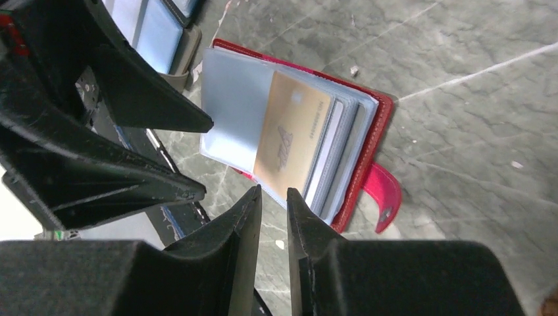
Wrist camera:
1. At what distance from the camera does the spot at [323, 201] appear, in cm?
Roughly 19.4cm from the viewpoint.
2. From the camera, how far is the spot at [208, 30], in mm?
Its depth is about 248mm.
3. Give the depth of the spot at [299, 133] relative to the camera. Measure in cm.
It's about 19.1cm away.
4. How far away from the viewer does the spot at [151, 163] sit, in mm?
Approximately 161mm.
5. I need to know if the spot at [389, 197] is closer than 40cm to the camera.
yep
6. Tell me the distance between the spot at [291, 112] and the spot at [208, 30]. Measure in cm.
About 12.0cm.
